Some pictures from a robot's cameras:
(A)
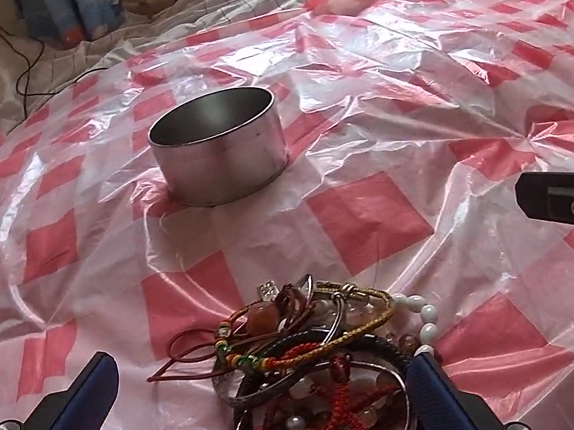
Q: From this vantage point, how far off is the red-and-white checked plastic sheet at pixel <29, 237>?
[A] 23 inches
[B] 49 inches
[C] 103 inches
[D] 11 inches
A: D
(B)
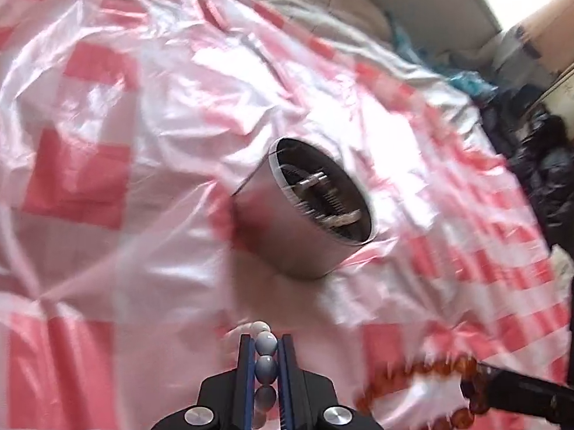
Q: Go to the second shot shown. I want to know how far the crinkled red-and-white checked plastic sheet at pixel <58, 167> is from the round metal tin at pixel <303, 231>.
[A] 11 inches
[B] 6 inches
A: B
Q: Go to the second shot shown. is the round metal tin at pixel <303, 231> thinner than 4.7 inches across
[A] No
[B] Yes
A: B
